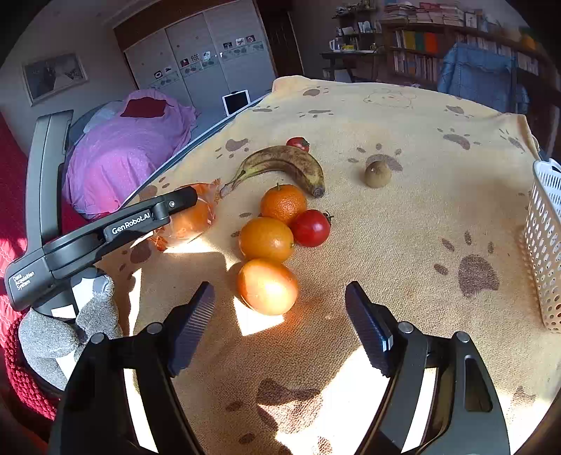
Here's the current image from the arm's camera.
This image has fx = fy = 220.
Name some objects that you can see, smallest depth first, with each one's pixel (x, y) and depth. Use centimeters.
- orange fruit: [269, 288], 12.8 cm
- orange fruit: [268, 238], 15.4 cm
- red tomato: [311, 228], 16.1 cm
- orange fruit: [283, 203], 17.6 cm
- brown round fruit: [378, 174], 18.4 cm
- ripe banana: [305, 169], 20.8 cm
- red tomato: [301, 143], 24.9 cm
- pink blanket: [117, 156], 92.1 cm
- white tablet: [233, 102], 134.5 cm
- dark red pillow: [145, 107], 150.6 cm

